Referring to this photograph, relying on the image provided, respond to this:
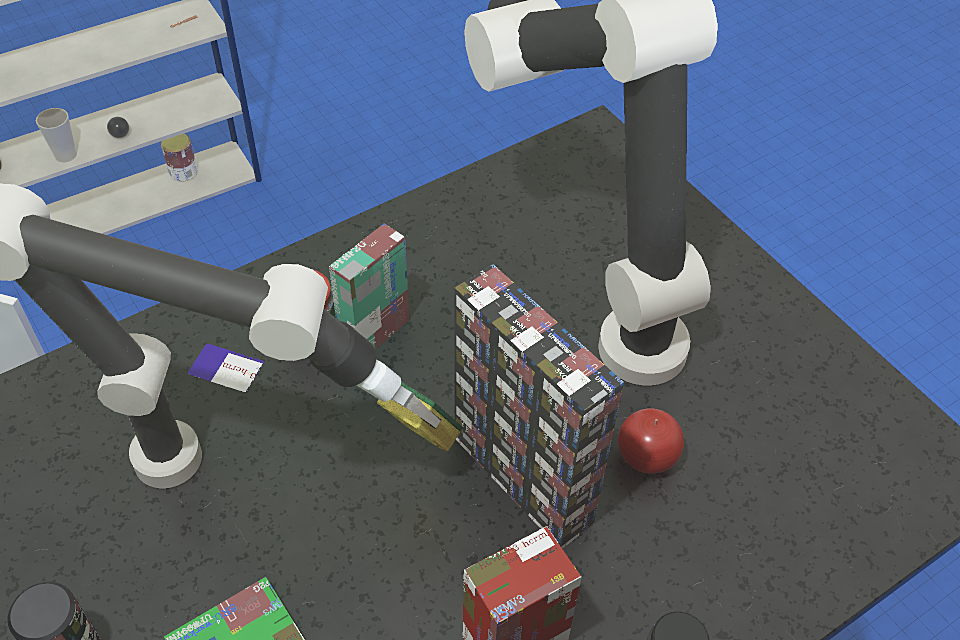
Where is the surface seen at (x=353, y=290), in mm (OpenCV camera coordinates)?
(-156, -36, 1327)

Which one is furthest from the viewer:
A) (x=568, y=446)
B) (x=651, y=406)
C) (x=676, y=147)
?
(x=651, y=406)

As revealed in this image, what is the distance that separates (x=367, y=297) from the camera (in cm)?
136.3

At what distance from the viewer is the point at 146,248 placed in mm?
1017

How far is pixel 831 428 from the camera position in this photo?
4.558 feet

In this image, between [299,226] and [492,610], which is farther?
[299,226]

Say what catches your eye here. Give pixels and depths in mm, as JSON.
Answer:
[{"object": "sponge", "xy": [416, 422], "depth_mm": 1169}]

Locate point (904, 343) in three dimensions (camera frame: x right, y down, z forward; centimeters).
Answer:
(99.7, 5.5, 253.7)

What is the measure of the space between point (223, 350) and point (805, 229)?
1785mm

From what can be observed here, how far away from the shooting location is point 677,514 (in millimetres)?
1307

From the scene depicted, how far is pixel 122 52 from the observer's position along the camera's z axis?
241.4 centimetres

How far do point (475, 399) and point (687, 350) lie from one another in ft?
1.092

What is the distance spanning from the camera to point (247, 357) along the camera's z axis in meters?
1.441

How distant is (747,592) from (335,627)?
47.3 cm

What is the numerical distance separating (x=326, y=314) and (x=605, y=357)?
0.502 meters

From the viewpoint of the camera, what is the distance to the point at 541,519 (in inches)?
50.16

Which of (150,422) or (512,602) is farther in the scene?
(150,422)

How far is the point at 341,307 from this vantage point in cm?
137.1
